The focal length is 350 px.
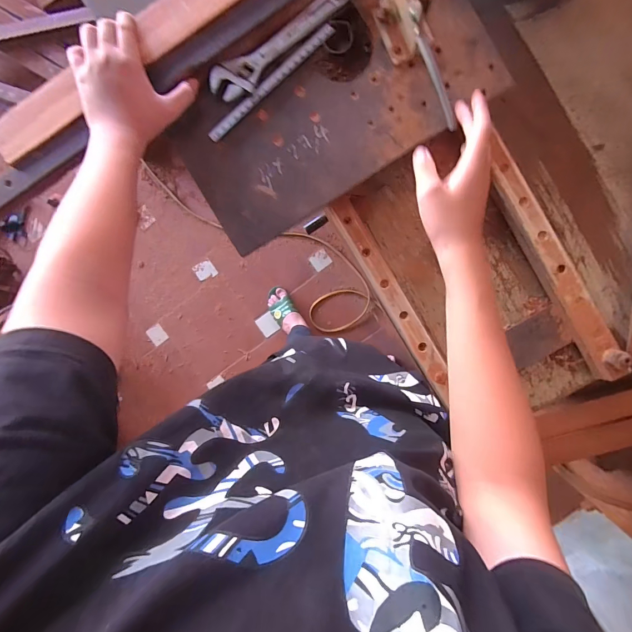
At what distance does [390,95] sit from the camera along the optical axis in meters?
0.445

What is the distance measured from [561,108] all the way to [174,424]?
61.5cm

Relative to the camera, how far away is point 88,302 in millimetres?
260

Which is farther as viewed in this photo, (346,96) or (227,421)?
(346,96)

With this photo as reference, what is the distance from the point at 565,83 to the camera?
0.493m

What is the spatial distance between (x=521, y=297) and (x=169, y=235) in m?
1.203

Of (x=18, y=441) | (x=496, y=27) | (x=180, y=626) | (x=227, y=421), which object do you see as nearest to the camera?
(x=180, y=626)

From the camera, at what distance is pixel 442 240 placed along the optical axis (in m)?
0.362

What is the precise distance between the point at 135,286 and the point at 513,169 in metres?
1.277

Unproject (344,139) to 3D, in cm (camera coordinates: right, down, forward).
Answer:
(3.5, -22.5, 45.2)

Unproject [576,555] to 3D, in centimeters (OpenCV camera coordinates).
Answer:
(86.6, 79.7, 118.9)

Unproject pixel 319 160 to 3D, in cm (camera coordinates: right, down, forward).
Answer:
(0.3, -19.8, 45.2)

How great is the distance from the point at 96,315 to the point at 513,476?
374 mm

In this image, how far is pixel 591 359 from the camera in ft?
1.591

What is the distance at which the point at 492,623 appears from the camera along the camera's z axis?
185mm

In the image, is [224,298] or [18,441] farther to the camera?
[224,298]

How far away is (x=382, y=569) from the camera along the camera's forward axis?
0.628ft

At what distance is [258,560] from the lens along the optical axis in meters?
0.184

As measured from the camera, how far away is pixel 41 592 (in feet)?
0.496

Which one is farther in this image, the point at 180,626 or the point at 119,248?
the point at 119,248

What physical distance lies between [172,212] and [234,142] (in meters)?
0.979

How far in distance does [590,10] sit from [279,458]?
68.9 cm

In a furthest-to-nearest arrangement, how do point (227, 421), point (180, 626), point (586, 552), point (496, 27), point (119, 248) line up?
point (586, 552)
point (496, 27)
point (119, 248)
point (227, 421)
point (180, 626)
